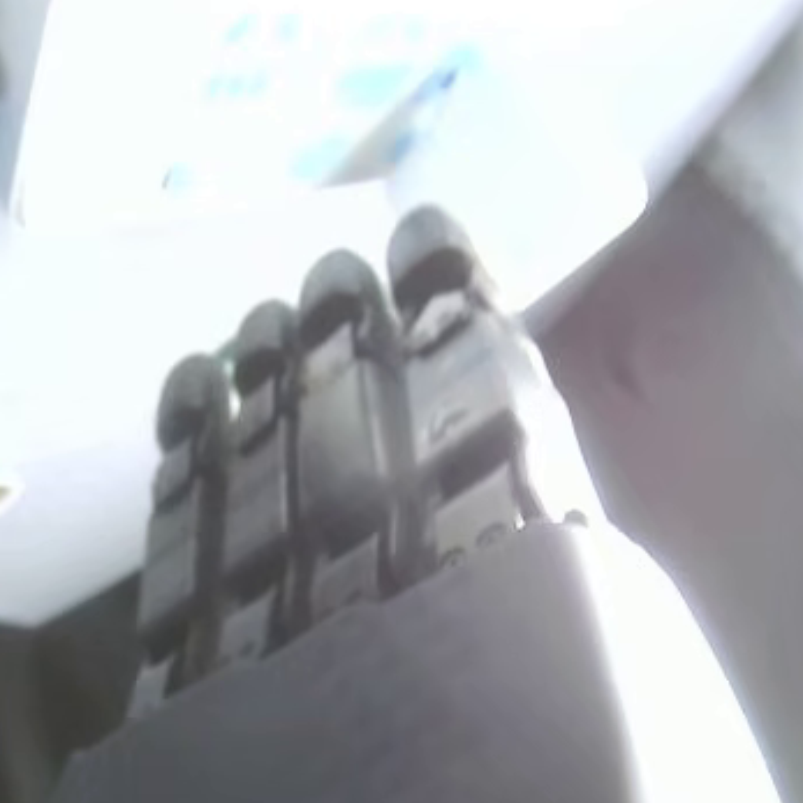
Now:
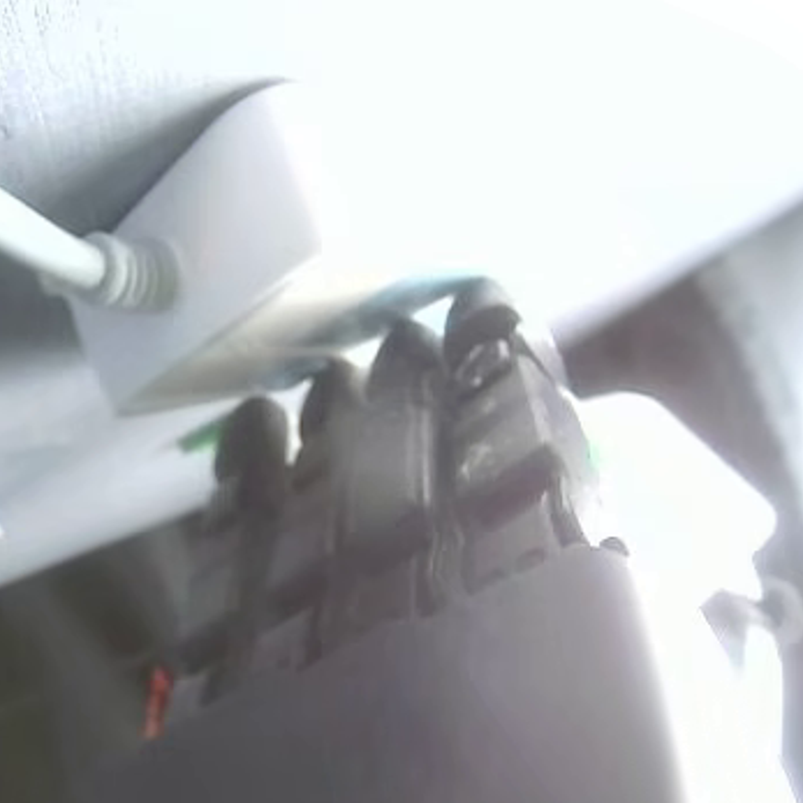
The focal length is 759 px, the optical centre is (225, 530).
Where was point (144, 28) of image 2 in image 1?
out of view
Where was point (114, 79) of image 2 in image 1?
out of view
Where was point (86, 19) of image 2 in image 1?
out of view
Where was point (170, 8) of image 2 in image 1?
out of view
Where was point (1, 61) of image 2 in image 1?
out of view
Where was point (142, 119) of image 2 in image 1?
out of view
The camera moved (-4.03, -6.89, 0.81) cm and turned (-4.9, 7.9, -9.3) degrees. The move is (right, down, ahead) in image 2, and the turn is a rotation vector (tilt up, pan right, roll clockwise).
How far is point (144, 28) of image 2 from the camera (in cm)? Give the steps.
Same point in image 1: out of view, so can't triangulate
Depth by eye ≈ 9.6 cm
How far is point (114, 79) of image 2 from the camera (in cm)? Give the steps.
Same point in image 1: out of view, so can't triangulate
Depth by eye ≈ 10.2 cm
